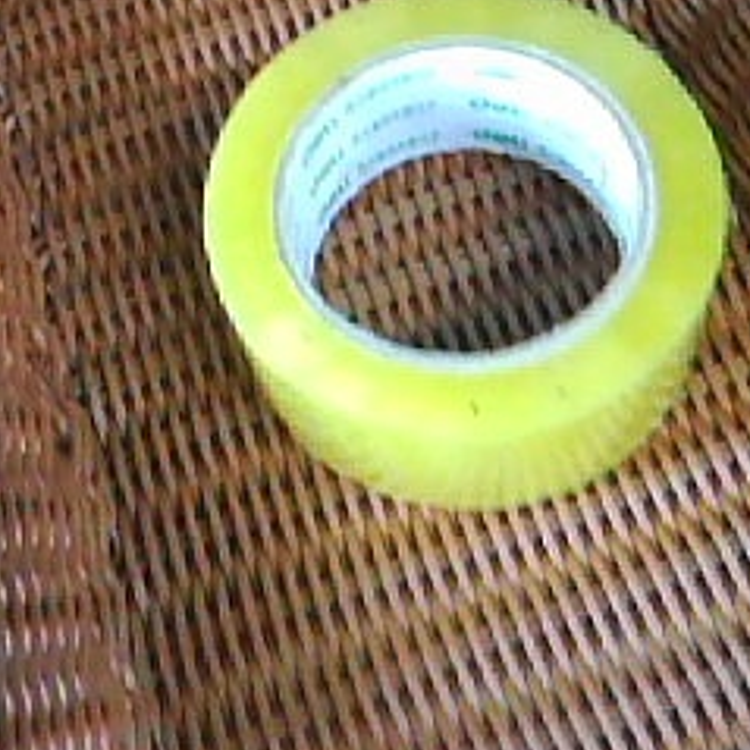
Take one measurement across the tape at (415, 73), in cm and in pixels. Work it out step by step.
Actual size: about 10.9 cm
Edges: (208, 247), (723, 247)
Apparent size = 723 - 208 = 515 px
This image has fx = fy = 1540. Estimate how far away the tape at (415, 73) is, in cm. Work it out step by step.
Distance = focal length * actual size / apparent size = 1540 * 10.9 / 515 = 32.6 cm
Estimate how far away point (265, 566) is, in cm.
34.8
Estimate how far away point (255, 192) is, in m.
0.34
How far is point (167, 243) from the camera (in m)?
0.39
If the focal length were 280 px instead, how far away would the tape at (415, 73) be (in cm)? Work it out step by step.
Distance = focal length * actual size / apparent size = 280 * 10.9 / 515 = 5.9 cm
